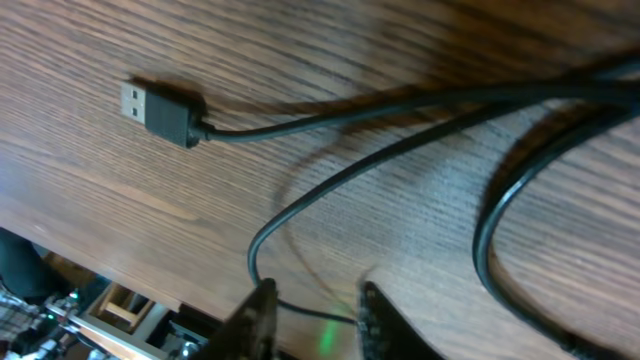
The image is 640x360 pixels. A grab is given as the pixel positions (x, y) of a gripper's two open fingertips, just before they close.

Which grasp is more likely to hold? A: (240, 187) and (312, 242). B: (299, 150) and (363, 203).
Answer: A

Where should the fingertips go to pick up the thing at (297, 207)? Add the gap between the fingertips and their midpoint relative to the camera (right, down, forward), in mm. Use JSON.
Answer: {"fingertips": [[272, 174], [330, 220]], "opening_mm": 27, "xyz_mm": [-7, 6, 117]}

